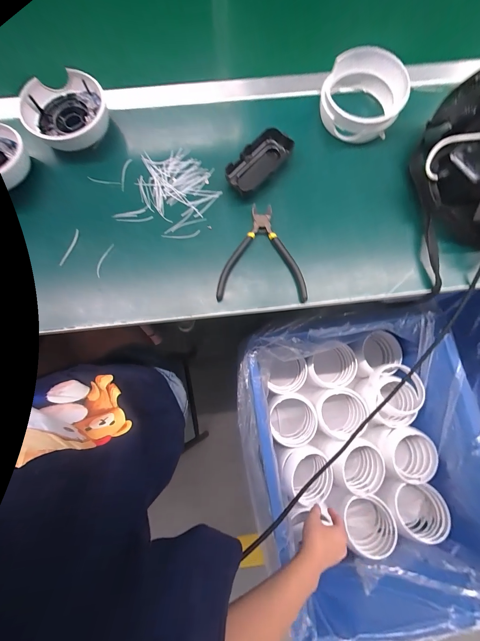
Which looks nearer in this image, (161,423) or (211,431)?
(161,423)

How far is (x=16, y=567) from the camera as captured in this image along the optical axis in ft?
0.652

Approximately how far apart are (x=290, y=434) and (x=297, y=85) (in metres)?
0.707

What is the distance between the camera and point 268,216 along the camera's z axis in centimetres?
36.2

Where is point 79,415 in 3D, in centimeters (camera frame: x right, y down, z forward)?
(-22.6, 13.3, 35.8)

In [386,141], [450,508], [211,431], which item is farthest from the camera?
[211,431]

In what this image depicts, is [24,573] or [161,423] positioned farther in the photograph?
[161,423]

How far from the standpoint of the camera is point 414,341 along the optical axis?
0.570m

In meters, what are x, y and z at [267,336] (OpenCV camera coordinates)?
(0.054, 0.033, 0.509)

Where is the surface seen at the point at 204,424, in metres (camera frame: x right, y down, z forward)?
(-0.139, 0.399, 0.982)

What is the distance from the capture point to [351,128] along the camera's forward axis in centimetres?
37.8

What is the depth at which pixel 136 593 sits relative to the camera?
7.72 inches

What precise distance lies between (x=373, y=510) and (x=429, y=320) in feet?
1.555

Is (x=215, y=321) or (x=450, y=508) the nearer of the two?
(x=450, y=508)

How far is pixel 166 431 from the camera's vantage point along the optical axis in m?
0.427

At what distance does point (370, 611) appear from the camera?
446mm

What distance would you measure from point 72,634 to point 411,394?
670 millimetres

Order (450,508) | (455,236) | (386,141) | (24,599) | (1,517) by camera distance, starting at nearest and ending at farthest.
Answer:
(24,599) < (1,517) < (455,236) < (386,141) < (450,508)

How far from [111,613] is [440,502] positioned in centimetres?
65.8

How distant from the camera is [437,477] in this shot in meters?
0.559

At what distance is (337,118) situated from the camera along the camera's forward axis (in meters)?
0.384

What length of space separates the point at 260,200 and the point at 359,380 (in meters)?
0.533

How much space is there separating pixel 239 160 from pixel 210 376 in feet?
2.712
